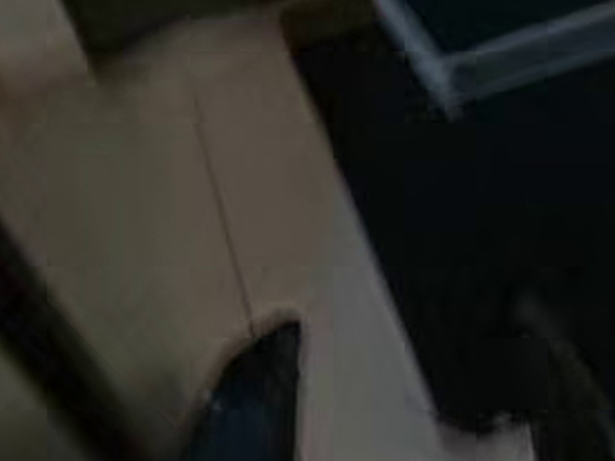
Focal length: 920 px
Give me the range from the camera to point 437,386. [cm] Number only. 93.8
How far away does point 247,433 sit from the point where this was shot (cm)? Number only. 8.4
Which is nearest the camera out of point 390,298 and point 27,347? point 27,347
